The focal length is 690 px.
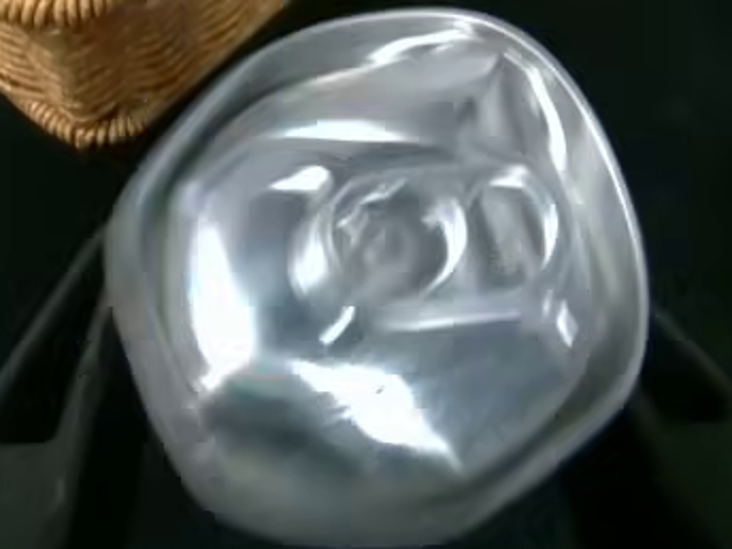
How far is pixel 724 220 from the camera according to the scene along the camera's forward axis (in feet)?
0.882

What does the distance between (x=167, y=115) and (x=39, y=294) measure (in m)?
0.077

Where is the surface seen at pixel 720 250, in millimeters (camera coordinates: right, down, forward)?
(125, -9, 264)

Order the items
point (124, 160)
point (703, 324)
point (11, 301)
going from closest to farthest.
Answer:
point (11, 301), point (124, 160), point (703, 324)

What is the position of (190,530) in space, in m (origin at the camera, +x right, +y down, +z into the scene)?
(-0.050, 0.073, 0.193)

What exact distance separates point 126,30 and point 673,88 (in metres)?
0.214

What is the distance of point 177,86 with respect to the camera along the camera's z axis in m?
0.232

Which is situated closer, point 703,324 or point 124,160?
point 124,160

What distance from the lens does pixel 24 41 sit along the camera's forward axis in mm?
183

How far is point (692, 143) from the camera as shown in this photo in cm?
27.9

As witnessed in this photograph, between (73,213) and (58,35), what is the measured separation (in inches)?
2.52

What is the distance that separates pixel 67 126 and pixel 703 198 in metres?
0.229

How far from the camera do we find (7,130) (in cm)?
22.0

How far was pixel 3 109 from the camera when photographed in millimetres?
222

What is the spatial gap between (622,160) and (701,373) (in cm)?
19.3

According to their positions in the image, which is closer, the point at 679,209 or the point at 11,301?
the point at 11,301

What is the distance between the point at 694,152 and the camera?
0.278 metres

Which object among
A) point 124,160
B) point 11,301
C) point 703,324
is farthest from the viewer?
point 703,324

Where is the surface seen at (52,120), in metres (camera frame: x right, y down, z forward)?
(-0.105, -0.052, 0.216)

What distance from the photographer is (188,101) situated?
0.239m

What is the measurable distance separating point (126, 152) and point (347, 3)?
10.9 centimetres

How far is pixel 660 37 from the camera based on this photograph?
0.971 feet
